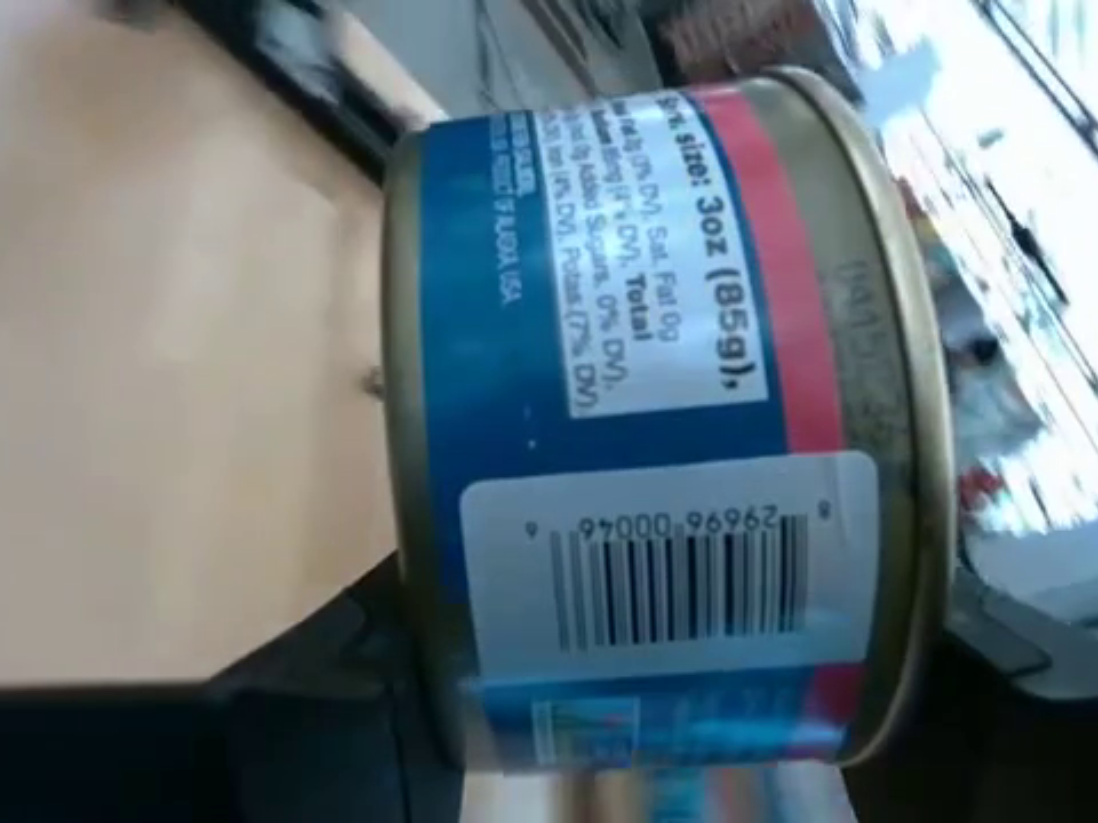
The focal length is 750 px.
Q1. Verify: width of the can near [666, 398] > 2 centimetres? Return a boolean.
A1. True

Q2. Actual length of the can near [666, 398], please. Don't use digits.
A2. Seven centimetres.

